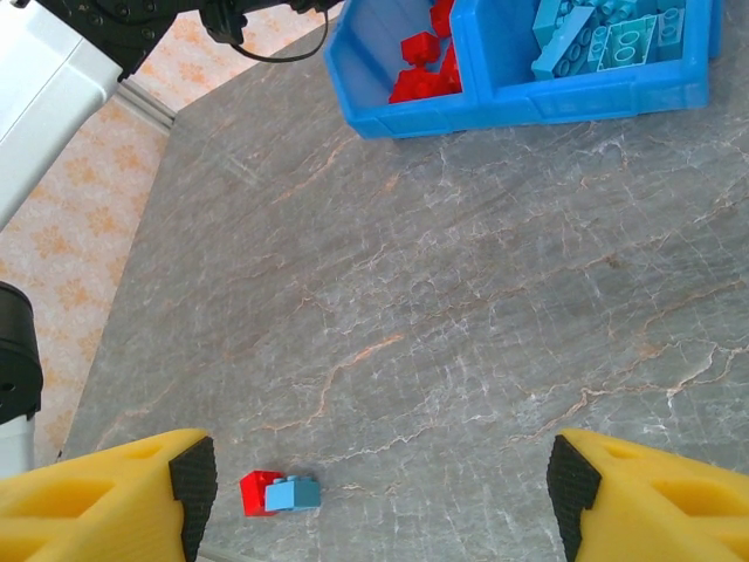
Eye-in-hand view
Q1. If a pointer moved straight across the picture from right to left, would it pass the red lego located at x=253, y=485 before the blue brick located at x=672, y=20?
A1. no

Q2. If the blue brick located at x=672, y=20 is towed to the left on screen, is it being pulled toward the red lego located at x=253, y=485?
A2. yes

Q3. In a coordinate system for this image where y increases upward, would the blue lego located at x=295, y=492 get a higher y value than the blue brick located at x=672, y=20?
A3. no

Q4. To make more packing room between the gripper and the blue lego located at x=295, y=492, which direction should the blue lego located at x=295, y=492 be pushed, as seen from the camera, left or right?
A4. left

Q5. Calling sorted(objects, key=lambda o: o.y) on pixel coordinates with y pointing down, which is first, the red lego located at x=253, y=485 or the blue brick located at x=672, y=20?
A5. the blue brick

